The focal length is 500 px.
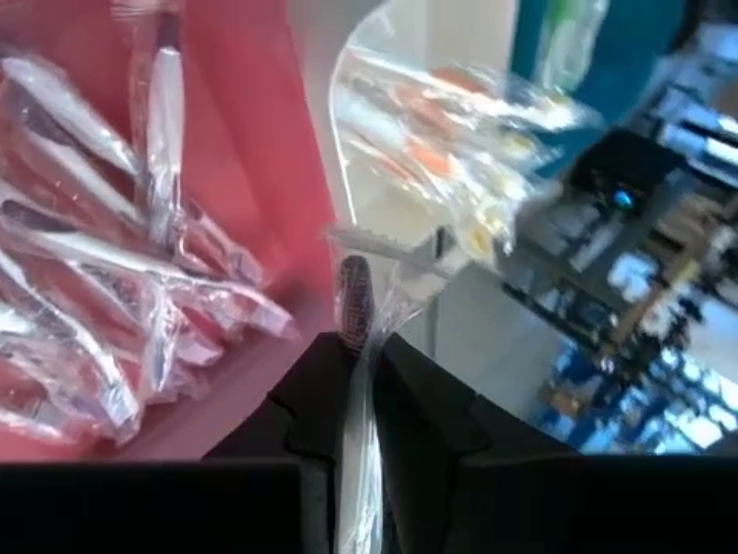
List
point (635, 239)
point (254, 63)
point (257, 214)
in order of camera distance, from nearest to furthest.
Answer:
1. point (254, 63)
2. point (257, 214)
3. point (635, 239)

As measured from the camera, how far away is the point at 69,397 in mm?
238

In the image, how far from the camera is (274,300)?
0.32m

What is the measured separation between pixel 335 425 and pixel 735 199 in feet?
13.03

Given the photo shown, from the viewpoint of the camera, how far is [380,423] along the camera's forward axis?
0.310ft

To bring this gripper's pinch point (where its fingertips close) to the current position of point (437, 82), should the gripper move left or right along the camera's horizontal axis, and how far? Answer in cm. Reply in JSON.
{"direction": "right", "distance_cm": 3.0}

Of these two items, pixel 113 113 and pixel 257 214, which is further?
pixel 257 214

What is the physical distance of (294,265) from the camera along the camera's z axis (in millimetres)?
306

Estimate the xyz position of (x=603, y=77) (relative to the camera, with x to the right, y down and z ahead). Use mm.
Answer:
(194, -166, 435)

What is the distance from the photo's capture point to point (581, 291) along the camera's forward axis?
10.498 feet

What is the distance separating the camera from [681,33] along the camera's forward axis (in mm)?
536

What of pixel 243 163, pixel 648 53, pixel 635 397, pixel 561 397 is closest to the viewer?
pixel 243 163

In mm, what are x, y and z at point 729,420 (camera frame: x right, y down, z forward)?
(2331, 935, 3484)

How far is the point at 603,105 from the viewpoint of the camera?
0.43m

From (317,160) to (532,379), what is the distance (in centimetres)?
430.5

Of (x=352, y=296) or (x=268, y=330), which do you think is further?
(x=268, y=330)

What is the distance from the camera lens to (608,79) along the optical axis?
0.43 meters

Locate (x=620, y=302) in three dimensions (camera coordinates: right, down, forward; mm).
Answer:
(1455, 147, 3068)

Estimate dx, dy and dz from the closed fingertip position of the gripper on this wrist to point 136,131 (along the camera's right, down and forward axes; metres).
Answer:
(-0.091, -0.075, 0.079)

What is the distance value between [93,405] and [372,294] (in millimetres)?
209

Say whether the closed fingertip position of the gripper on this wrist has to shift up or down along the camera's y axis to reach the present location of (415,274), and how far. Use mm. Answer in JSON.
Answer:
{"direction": "up", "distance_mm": 18}

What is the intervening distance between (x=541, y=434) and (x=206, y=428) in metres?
0.27

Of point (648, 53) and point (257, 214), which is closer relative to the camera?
point (257, 214)

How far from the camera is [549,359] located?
163.11 inches

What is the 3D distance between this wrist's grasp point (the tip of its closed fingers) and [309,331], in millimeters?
213

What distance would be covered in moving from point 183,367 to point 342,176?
0.569ft

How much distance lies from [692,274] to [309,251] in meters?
3.42
